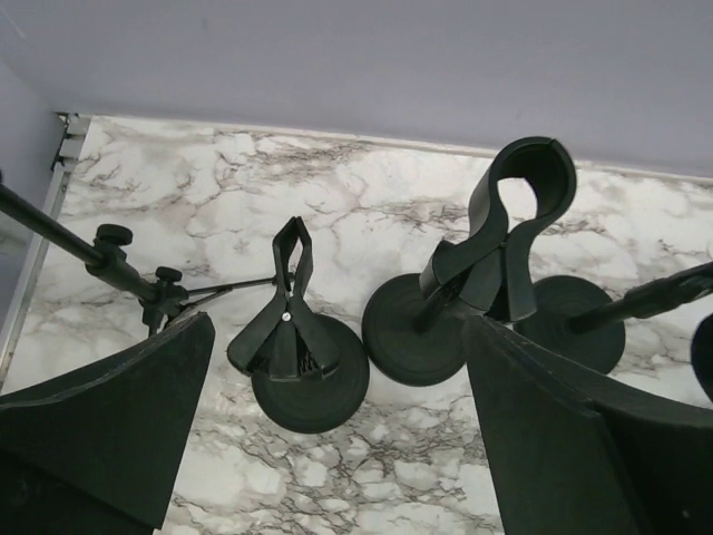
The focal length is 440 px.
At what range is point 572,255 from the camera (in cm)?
46.4

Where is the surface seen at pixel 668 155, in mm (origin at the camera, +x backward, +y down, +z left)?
(-483, -131, -347)

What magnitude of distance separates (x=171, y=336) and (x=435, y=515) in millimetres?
349

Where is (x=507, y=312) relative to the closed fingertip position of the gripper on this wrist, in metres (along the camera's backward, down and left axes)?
(-0.052, 0.000, -0.075)

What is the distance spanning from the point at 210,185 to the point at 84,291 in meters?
0.163

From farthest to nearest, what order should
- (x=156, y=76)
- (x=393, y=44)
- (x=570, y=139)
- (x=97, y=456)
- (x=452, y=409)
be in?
1. (x=570, y=139)
2. (x=156, y=76)
3. (x=452, y=409)
4. (x=393, y=44)
5. (x=97, y=456)

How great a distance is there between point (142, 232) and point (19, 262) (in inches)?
5.40

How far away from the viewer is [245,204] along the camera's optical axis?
462 millimetres

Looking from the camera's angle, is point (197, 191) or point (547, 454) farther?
point (197, 191)

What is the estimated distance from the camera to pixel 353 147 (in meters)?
0.490

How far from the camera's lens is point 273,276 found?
0.430 meters

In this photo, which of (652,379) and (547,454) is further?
(652,379)

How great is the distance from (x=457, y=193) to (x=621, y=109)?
175 mm

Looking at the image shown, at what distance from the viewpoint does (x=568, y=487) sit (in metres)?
0.078

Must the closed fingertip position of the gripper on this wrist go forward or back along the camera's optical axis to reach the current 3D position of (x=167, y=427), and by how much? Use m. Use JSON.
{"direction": "back", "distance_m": 0.035}

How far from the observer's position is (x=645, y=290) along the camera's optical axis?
314 millimetres

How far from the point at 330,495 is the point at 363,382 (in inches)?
4.00

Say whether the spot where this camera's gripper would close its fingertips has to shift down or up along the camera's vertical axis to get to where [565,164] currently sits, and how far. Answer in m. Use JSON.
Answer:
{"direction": "up", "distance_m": 0.073}

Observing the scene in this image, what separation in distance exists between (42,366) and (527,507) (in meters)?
0.453

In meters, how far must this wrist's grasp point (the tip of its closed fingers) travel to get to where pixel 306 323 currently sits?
0.055

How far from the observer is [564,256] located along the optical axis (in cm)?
46.3

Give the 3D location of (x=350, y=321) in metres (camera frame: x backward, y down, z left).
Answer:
(-0.430, 0.048, 0.009)

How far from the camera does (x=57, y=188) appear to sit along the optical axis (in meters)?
0.469

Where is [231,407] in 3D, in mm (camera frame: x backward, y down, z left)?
(-401, 124, 118)

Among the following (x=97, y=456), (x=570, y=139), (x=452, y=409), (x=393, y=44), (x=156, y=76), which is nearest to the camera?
(x=97, y=456)

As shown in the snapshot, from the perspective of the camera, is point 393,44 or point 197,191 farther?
point 197,191

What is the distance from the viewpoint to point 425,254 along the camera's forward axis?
1.496 feet
